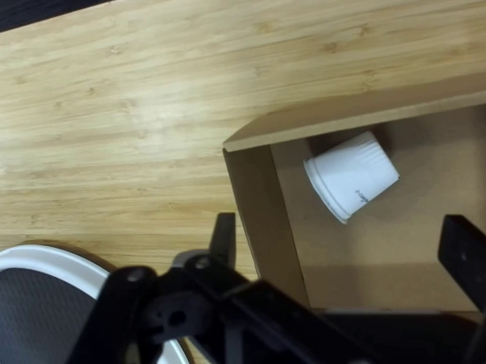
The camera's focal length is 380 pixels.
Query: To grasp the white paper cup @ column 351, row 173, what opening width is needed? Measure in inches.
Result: Looks like 1.8 in.
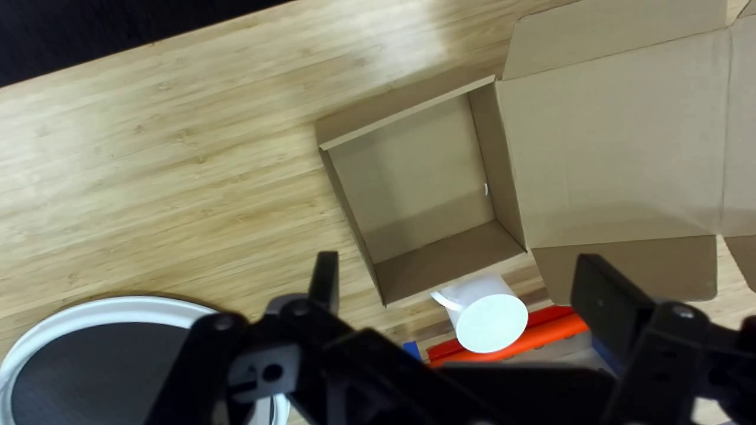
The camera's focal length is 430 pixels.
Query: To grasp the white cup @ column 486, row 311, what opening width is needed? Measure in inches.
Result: Looks like 2.6 in.
